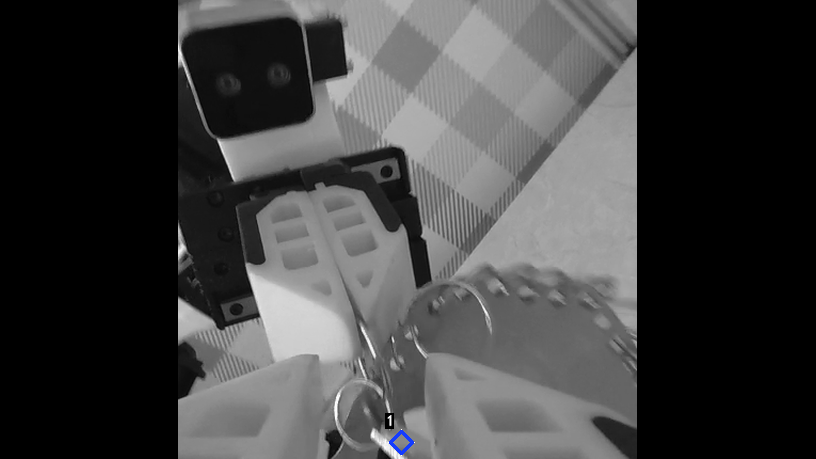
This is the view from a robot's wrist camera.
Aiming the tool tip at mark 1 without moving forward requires 0.3 inches right and 0.9 inches down.
